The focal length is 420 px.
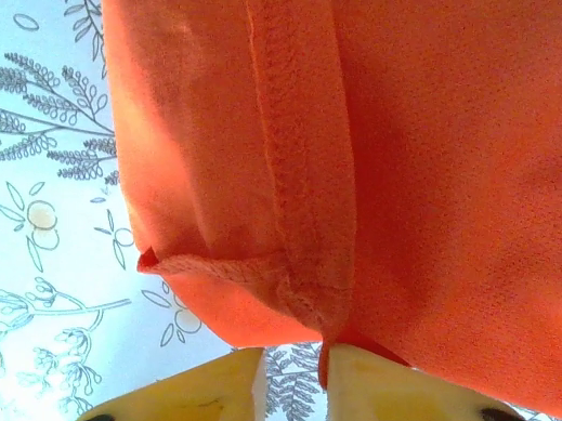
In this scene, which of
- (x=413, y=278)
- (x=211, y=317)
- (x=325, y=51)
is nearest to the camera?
(x=325, y=51)

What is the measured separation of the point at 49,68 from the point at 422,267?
0.428 ft

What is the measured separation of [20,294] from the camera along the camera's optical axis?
0.499 feet

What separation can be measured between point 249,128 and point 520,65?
7.6 centimetres

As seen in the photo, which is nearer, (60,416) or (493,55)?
(493,55)

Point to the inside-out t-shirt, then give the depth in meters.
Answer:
(458, 169), 0.119 meters

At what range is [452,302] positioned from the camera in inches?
4.77

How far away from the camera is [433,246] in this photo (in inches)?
4.78

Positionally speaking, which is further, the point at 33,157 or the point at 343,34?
the point at 33,157

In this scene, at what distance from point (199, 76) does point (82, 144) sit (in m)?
0.054

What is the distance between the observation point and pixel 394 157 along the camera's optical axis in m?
0.121

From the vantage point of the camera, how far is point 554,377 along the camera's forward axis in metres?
0.121

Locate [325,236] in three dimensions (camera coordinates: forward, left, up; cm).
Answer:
(10.4, -1.1, -0.6)

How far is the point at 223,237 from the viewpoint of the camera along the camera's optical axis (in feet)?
0.376

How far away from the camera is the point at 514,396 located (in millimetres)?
123

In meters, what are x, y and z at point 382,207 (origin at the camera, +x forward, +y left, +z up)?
(0.123, -0.030, 0.001)

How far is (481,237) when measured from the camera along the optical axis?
120mm

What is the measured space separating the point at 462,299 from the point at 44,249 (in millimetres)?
138
